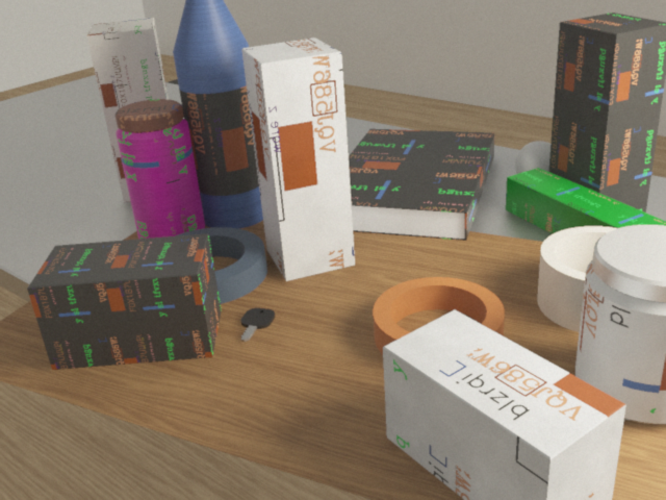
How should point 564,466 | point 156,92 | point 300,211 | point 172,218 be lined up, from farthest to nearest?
point 156,92, point 172,218, point 300,211, point 564,466

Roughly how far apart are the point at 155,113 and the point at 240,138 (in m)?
0.09

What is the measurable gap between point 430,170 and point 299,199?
0.22 m

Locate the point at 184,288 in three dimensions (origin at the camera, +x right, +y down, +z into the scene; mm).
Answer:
(-112, 29, 553)

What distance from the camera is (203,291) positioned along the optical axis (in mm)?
566

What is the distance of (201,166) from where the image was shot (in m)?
0.76

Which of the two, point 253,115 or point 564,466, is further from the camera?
point 253,115

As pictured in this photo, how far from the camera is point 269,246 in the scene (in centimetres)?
72.7

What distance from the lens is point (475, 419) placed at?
1.316ft

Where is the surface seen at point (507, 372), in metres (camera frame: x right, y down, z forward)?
(0.101, 0.071, 0.423)

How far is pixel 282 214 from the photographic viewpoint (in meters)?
0.65

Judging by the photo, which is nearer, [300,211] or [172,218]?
[300,211]

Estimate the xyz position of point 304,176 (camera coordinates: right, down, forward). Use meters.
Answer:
(-0.025, -0.065, 0.643)

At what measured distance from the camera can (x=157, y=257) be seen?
1.889 ft

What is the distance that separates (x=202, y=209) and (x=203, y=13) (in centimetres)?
20.1

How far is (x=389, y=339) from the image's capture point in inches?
21.80

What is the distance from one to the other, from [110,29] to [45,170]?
0.28 m

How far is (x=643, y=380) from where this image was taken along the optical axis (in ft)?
1.52

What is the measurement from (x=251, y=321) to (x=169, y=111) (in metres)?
0.23

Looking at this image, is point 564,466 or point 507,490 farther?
point 507,490

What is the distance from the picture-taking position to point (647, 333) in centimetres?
44.7

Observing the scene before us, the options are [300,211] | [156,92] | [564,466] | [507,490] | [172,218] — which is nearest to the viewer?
[564,466]

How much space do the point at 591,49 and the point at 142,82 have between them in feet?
1.56
